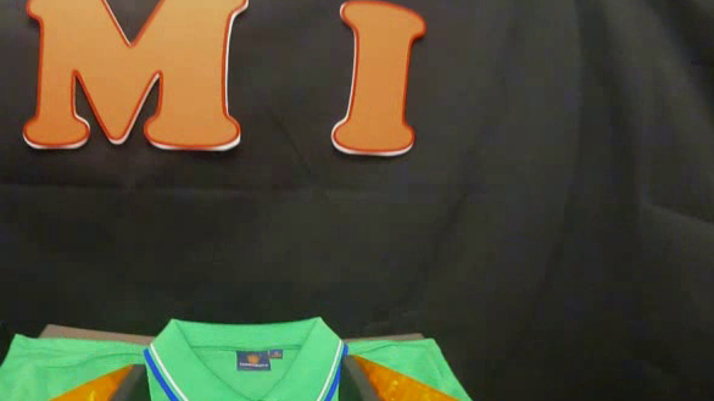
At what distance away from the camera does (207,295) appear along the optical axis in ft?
2.28

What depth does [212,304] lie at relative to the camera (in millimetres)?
704

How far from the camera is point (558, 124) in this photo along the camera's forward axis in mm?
877

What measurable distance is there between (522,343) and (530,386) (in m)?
0.17

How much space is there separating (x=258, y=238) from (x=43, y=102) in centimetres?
48.3

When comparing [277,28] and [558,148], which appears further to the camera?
[558,148]

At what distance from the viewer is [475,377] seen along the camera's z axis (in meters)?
1.05

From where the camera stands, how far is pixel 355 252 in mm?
777

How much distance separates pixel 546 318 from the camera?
0.98 m

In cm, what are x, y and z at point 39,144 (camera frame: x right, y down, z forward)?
(-52.6, -11.4, 49.8)

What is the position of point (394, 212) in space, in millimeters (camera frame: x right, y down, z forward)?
(75, 27, 779)

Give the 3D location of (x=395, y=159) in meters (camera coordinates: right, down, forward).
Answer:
(0.075, -0.089, 0.746)

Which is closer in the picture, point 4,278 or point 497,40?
point 4,278

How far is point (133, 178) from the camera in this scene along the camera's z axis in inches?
23.03

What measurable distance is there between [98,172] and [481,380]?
4.014ft

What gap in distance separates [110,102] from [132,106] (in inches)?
1.56

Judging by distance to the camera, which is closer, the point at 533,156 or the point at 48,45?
the point at 48,45

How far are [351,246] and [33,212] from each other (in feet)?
2.02

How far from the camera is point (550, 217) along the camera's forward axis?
946 millimetres

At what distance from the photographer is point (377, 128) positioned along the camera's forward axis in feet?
2.34

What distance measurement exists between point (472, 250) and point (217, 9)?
2.514 ft
